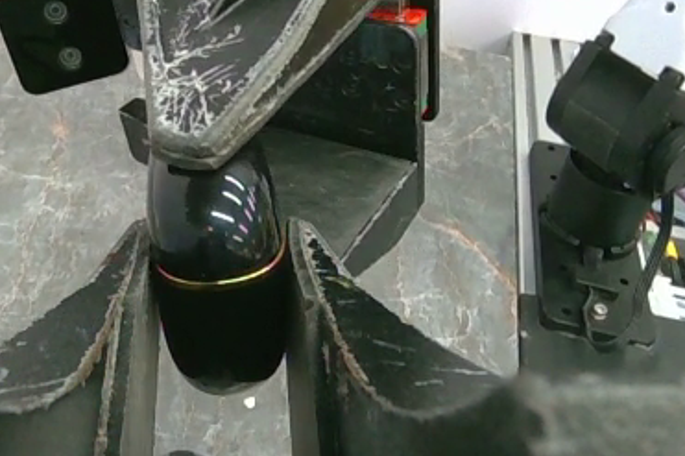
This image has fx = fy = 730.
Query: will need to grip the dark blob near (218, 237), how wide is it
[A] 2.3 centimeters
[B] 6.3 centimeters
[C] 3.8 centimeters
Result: A
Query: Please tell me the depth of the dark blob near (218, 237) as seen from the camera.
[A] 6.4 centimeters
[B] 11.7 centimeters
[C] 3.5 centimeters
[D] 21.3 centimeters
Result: B
